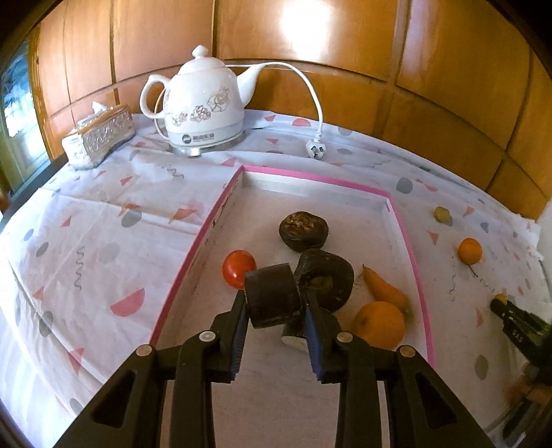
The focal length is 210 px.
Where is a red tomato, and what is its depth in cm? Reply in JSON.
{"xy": [237, 268], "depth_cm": 14.9}
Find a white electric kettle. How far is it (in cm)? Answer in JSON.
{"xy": [204, 103], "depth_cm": 26.2}
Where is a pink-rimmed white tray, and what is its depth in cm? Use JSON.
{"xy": [193, 248], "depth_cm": 15.5}
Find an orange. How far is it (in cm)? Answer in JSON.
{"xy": [378, 324], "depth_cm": 11.5}
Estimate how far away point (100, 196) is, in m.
0.245
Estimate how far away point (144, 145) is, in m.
0.355
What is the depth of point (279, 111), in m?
0.404
